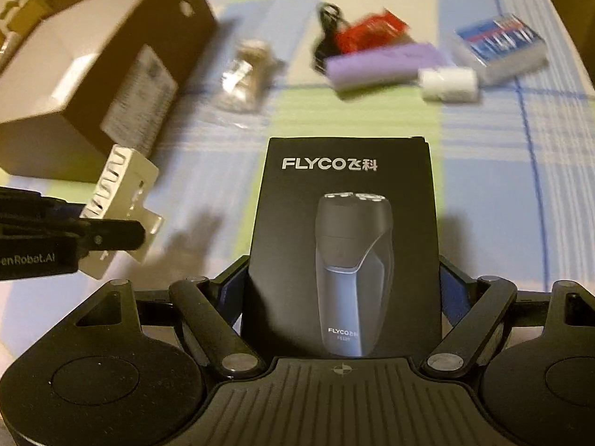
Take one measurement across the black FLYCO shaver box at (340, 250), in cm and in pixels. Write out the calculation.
Real size ≈ 7.0 cm
Opposite edges: (251, 250), (437, 250)
Size in the image = 437 - 251 = 186 px
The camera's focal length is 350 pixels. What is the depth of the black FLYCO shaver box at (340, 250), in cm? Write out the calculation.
Distance = focal length · real size / size in the image = 350 · 7.0 / 186 = 13.2 cm
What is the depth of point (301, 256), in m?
0.125
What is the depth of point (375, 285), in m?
0.118
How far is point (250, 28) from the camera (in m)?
0.400
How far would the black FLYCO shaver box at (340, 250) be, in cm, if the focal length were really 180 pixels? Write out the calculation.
Distance = focal length · real size / size in the image = 180 · 7.0 / 186 = 6.8 cm
